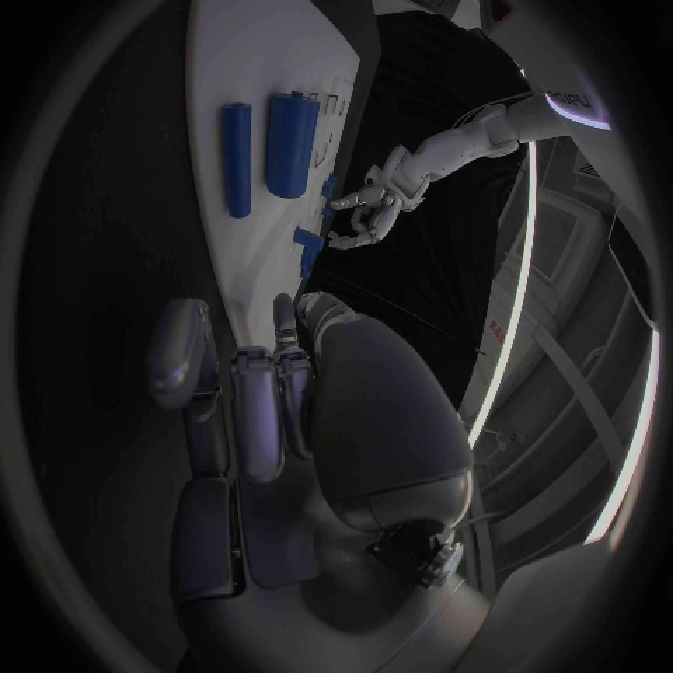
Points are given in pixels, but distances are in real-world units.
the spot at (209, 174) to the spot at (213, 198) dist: 1 centimeter
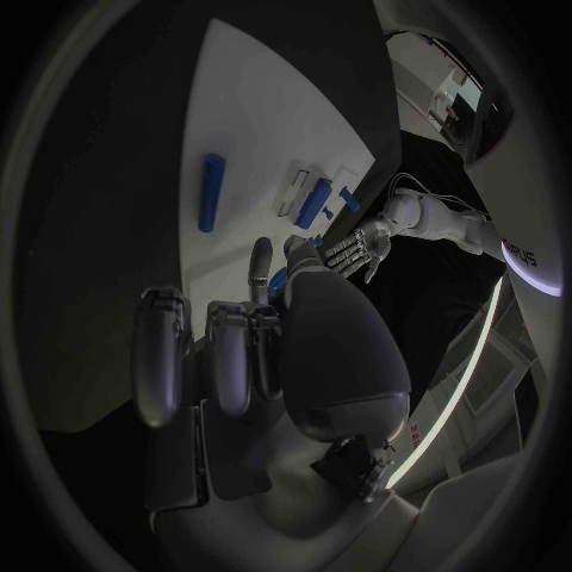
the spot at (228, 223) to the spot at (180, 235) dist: 5 centimeters
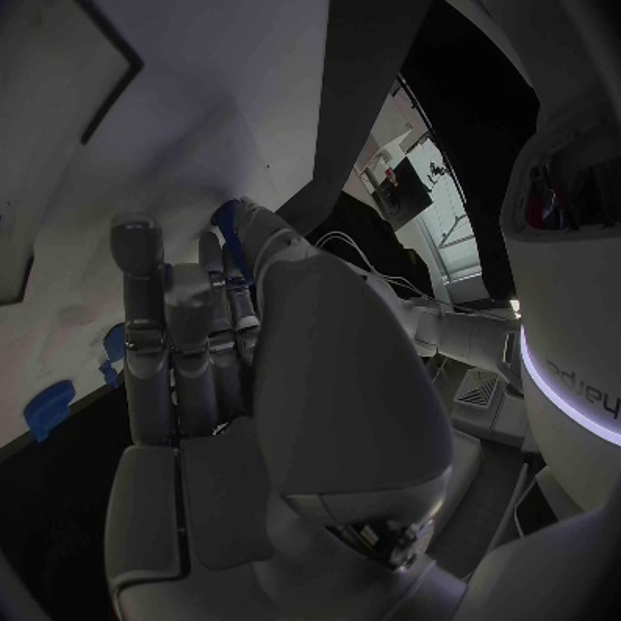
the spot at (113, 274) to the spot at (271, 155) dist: 11 centimeters
